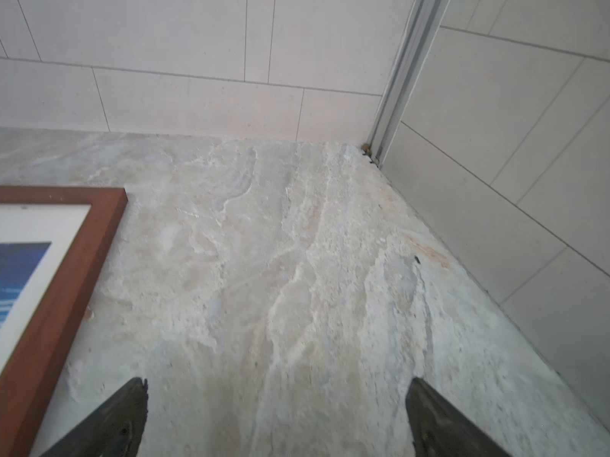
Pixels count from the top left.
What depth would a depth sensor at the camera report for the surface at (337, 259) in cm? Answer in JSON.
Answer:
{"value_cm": 25.3}
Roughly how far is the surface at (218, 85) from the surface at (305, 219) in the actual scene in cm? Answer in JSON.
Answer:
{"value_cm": 25.9}
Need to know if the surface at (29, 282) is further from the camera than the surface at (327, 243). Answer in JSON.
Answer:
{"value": false}
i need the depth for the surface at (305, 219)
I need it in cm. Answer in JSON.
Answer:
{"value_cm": 29.0}
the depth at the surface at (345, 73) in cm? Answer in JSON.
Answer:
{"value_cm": 43.6}
